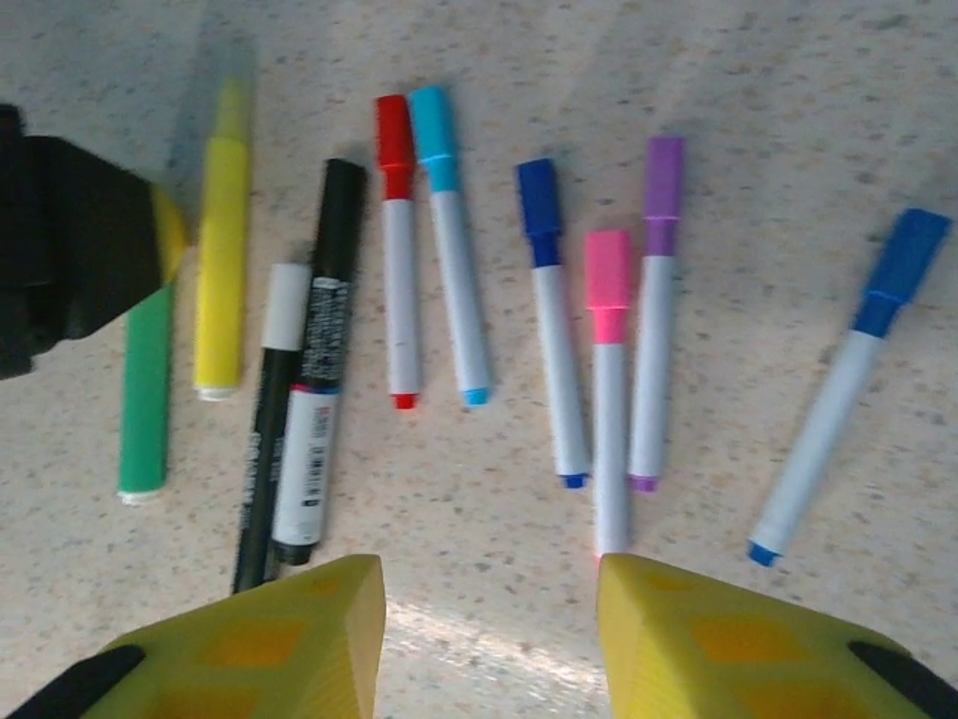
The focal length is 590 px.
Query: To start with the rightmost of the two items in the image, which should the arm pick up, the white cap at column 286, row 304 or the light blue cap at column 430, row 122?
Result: The light blue cap.
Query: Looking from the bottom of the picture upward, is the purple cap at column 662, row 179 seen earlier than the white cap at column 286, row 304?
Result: No.
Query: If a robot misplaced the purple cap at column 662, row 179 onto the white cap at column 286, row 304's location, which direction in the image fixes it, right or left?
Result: Right.
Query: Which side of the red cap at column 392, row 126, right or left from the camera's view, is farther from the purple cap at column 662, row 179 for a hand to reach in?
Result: Left.
